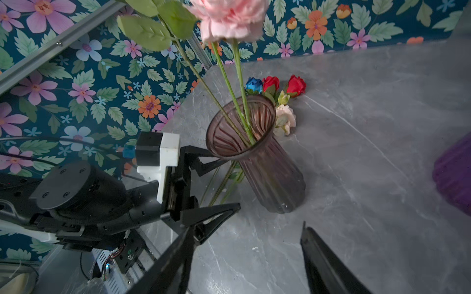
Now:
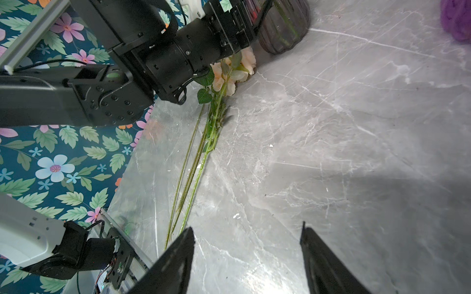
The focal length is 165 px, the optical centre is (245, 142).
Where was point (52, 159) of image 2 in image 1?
[78, 129]
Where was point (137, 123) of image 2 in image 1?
[159, 115]
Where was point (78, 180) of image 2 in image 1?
[93, 154]
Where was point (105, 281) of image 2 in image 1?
[110, 263]
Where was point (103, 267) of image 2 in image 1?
[111, 249]
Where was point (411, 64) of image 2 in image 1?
[407, 190]
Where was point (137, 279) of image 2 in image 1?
[146, 270]
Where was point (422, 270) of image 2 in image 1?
out of view
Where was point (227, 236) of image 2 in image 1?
[244, 262]
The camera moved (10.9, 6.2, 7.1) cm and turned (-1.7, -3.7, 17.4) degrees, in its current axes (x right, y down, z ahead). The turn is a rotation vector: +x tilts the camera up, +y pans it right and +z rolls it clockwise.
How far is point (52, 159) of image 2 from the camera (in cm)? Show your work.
Match in image 1: (78, 129)
Lens distortion: small
Without the rotation = (78, 129) rotated by (1.7, 3.7, -17.4) degrees = (101, 171)
Disparity in x = 101 - 52 = 49 px
Pixels from centre = 101 - 245 = -144 px
Depth = (focal length * move right - pixels from centre * move ahead) / disparity = (165 * 10.9 - (-144) * 7.1) / 49 = (1798.5 - (-1022.4)) / 49 = 2820.9 / 49 = 57.6 cm
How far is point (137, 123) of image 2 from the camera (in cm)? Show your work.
Match in image 1: (159, 115)
Lens distortion: small
Without the rotation = (159, 115) rotated by (1.7, 3.7, -17.4) degrees = (167, 136)
Disparity in x = 167 - 137 = 30 px
Pixels from centre = 167 - 245 = -78 px
Depth = (focal length * move right - pixels from centre * move ahead) / disparity = (165 * 10.9 - (-78) * 7.1) / 30 = (1798.5 - (-553.8)) / 30 = 2352.3 / 30 = 78.4 cm
